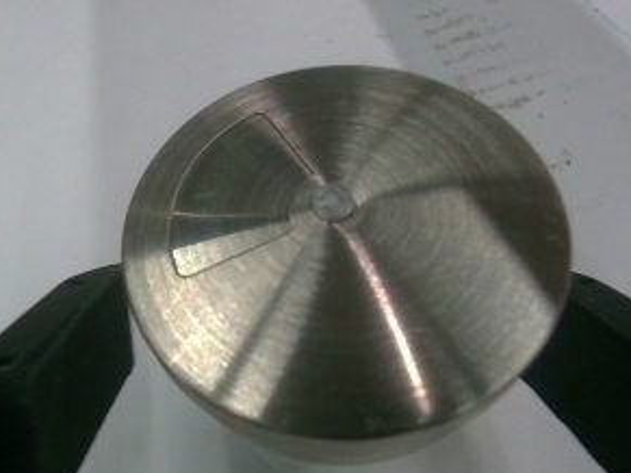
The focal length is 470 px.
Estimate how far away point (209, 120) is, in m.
0.089
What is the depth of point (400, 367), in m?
0.065
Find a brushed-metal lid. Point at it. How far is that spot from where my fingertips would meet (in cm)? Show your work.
Where the fingertips would meet: at (314, 287), depth ≈ 11.2 cm
Brushed-metal lid: at (350, 244), depth ≈ 7.4 cm
Forward = object depth - fingertip depth = 7.4 - 11.2 = -3.8 cm
Right of the fingertips ≈ 0.3 cm
Down from the fingertips ≈ -0.9 cm
Straight-line distance = √(forward² + right² + down²) = √((-3.8)² + 0.3² + (-0.9)²) = 3.9 cm
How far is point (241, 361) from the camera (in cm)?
6.7
